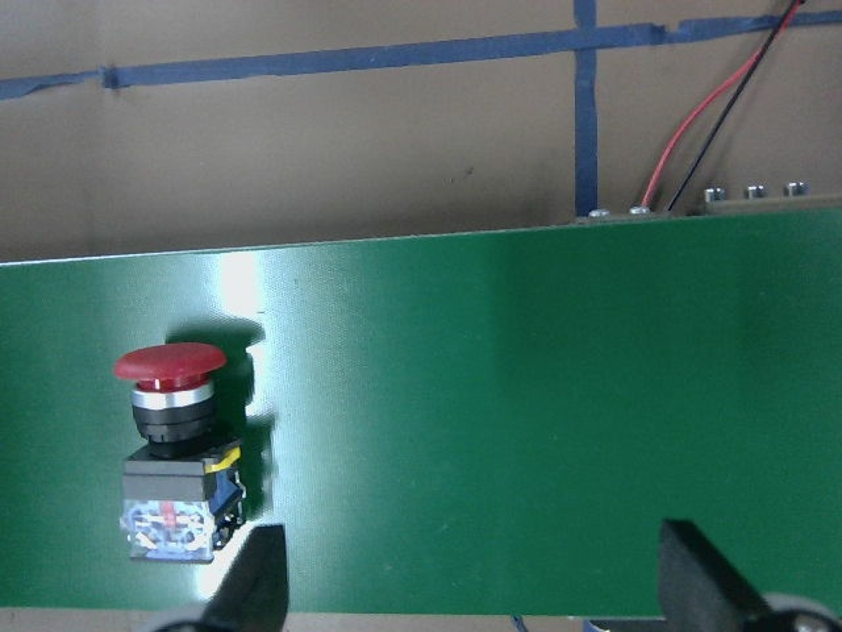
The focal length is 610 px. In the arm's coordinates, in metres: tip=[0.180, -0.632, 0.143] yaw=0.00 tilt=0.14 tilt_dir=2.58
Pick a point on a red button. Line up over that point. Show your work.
Red button: at (179, 365)
Spot straight below the gripper: (478, 456)
Error right in the picture ≈ -0.109 m
Error up in the picture ≈ 0.039 m
Picture right, in the arm's axes = (cos(yaw), sin(yaw)) = (cos(0.00), sin(0.00)) = (1.000, 0.000)
Picture up, in the arm's axes = (-sin(yaw), cos(yaw)) = (0.000, 1.000)
Move = error right × picture right + error up × picture up = -0.109 × (1.000, 0.000) + 0.039 × (0.000, 1.000) = (-0.109, 0.039) m
New position = tip + move = (0.180, -0.632) + (-0.109, 0.039) = (0.071, -0.593) m
Length of the move = √((-0.109)² + 0.039²) = 0.116 m
Lined up before the move (within 0.02 m)? 0.116 ≥ 0.02, so no
